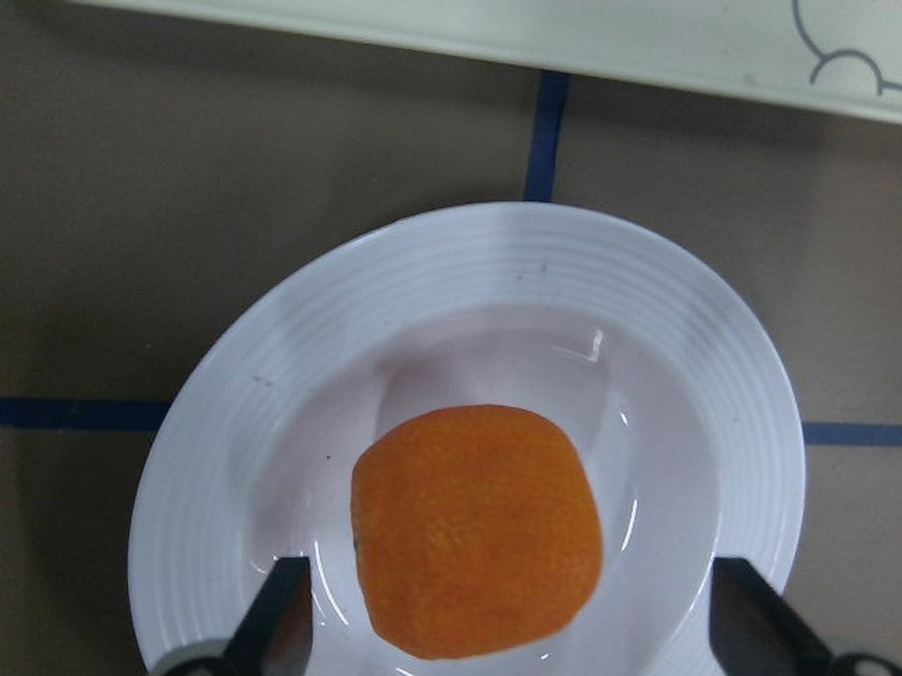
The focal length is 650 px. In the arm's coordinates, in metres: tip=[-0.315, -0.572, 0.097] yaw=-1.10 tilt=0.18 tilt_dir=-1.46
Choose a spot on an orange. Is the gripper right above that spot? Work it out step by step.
Orange: at (474, 517)
Spot straight below the gripper: (479, 520)
Gap right in the image ≈ -0.002 m
Gap up in the image ≈ 0.001 m
Image right, in the arm's axes = (cos(yaw), sin(yaw)) = (cos(-1.10), sin(-1.10)) = (0.454, -0.891)
Image up, in the arm's axes = (-sin(yaw), cos(yaw)) = (0.891, 0.454)
Move = gap right · image right + gap up · image up = -0.002 · (0.454, -0.891) + 0.001 · (0.891, 0.454) = (0.000, 0.002) m
Goal = tip + move = (-0.315, -0.572) + (0.000, 0.002) = (-0.315, -0.570) m
Distance to move = √(0.000² + 0.002²) = 0.002 m
Lined up (within 0.02 m)? 0.002 < 0.02, so yes
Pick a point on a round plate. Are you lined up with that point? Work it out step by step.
Round plate: at (561, 313)
Spot straight below the gripper: (479, 520)
Gap right in the image ≈ 0.036 m
Gap up in the image ≈ 0.056 m
Image right, in the arm's axes = (cos(yaw), sin(yaw)) = (cos(-1.10), sin(-1.10)) = (0.454, -0.891)
Image up, in the arm's axes = (-sin(yaw), cos(yaw)) = (0.891, 0.454)
Move = gap right · image right + gap up · image up = 0.036 · (0.454, -0.891) + 0.056 · (0.891, 0.454) = (0.066, -0.007) m
Goal = tip + move = (-0.315, -0.572) + (0.066, -0.007) = (-0.249, -0.579) m
Distance to move = √(0.066² + (-0.007)²) = 0.066 m
Lined up (within 0.02 m)? 0.066 ≥ 0.02, so no
